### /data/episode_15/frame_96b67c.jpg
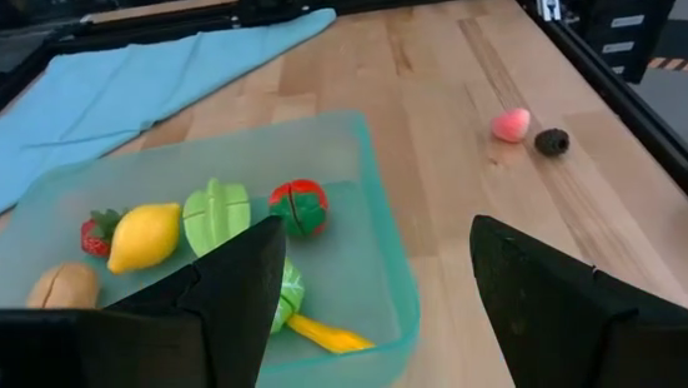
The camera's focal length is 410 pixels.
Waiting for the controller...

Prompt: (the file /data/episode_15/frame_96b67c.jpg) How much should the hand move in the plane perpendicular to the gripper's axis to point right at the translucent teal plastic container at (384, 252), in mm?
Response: right: 18 and down: 101

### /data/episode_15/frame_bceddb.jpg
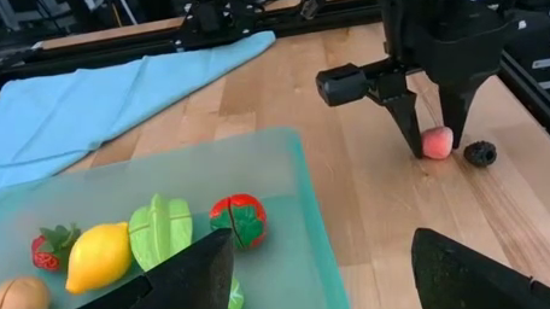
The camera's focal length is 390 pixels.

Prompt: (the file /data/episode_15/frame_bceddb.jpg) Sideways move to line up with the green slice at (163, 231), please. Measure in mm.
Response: left: 104

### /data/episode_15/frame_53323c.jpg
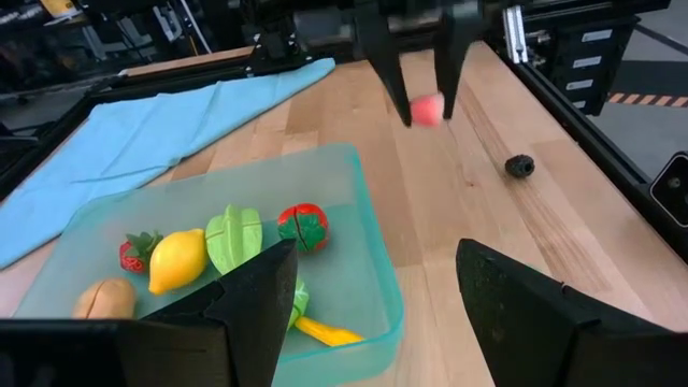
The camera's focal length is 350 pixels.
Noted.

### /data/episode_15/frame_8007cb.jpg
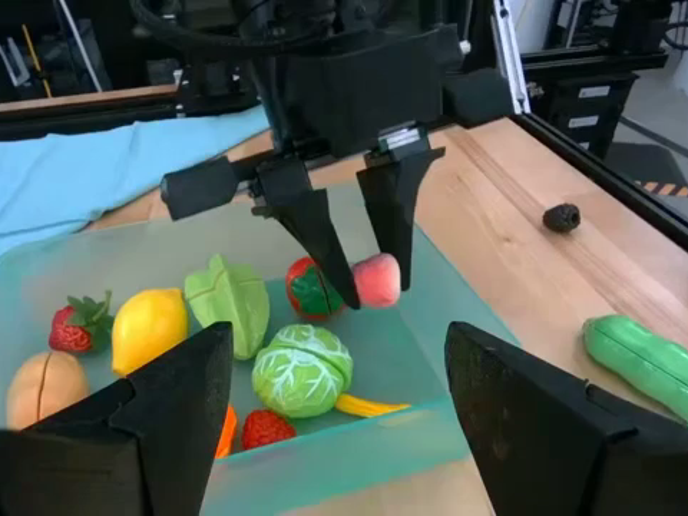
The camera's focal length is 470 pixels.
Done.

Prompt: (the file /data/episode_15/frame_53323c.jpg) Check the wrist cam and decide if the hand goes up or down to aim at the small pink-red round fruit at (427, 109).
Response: up

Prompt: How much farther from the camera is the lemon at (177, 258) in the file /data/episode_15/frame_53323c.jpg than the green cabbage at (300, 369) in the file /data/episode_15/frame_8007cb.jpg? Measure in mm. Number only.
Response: 55

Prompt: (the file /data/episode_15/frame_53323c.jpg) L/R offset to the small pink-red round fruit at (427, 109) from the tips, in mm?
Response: right: 54

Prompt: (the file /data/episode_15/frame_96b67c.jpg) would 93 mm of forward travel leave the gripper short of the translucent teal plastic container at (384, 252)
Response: yes

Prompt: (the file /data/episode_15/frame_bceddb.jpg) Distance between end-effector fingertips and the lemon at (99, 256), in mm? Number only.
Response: 235

